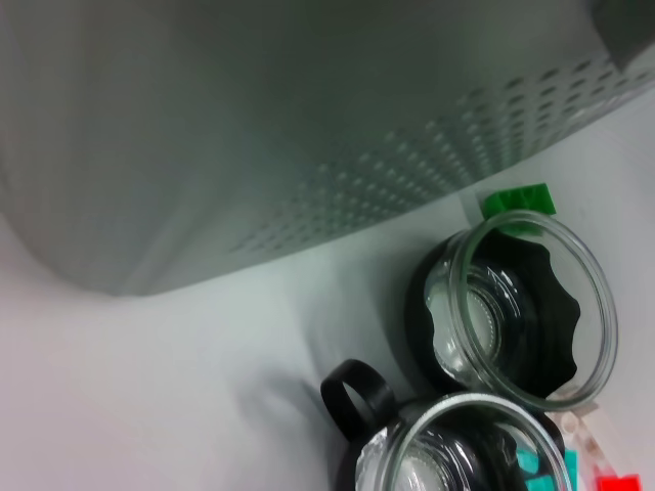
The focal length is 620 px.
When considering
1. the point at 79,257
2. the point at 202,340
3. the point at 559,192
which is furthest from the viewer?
the point at 559,192

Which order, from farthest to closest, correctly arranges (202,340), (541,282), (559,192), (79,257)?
(559,192)
(541,282)
(202,340)
(79,257)

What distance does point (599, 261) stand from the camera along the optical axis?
0.318 m

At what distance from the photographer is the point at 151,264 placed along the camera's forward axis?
168 millimetres

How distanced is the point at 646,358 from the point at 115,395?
9.95 inches

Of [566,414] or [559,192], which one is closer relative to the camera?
[566,414]

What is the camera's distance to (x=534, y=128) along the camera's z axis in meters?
0.176

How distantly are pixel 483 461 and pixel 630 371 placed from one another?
0.118m

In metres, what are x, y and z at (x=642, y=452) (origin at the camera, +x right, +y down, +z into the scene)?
(0.151, 0.096, 0.295)

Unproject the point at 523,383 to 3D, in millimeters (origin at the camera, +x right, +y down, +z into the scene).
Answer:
(82, 54, 254)

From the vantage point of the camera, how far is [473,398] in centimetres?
20.8

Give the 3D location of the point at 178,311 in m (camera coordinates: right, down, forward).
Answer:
(-0.051, 0.022, 0.224)

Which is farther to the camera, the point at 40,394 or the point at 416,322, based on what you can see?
the point at 416,322

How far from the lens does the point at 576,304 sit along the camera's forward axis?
25.8cm

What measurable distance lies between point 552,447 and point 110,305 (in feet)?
0.521

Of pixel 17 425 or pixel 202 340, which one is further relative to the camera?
pixel 202 340

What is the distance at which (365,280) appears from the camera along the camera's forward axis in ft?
0.849

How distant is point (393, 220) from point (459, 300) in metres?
0.064

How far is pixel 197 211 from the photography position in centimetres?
13.1

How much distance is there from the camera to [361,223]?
0.764ft

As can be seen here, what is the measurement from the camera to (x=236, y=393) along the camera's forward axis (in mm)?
224

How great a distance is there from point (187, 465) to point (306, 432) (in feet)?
0.146

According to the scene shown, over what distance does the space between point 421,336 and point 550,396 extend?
2.13 inches
